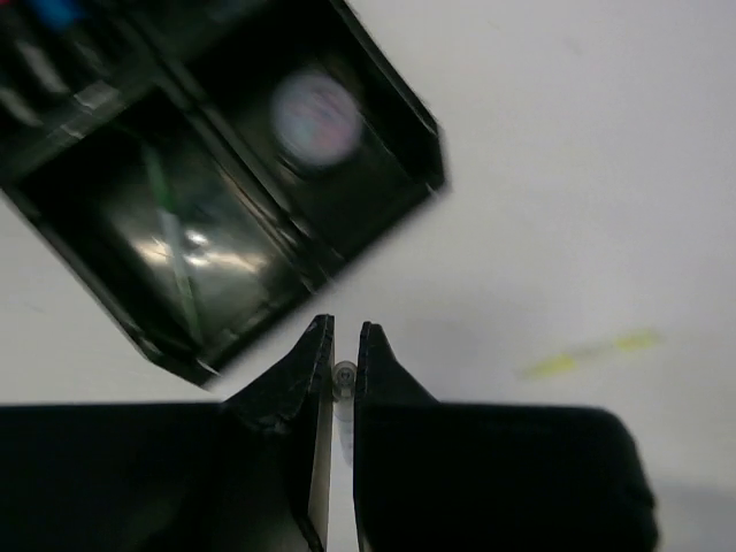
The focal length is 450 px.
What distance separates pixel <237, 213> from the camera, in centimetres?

Approximately 35.3 centimetres.

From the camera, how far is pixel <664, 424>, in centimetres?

Close to 43.3 centimetres.

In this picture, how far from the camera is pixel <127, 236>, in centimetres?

About 33.6 centimetres.

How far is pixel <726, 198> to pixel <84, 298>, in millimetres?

It comes to 589 millimetres.

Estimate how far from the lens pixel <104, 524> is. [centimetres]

Approximately 2.9 centimetres.

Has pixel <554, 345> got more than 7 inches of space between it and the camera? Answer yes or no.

yes

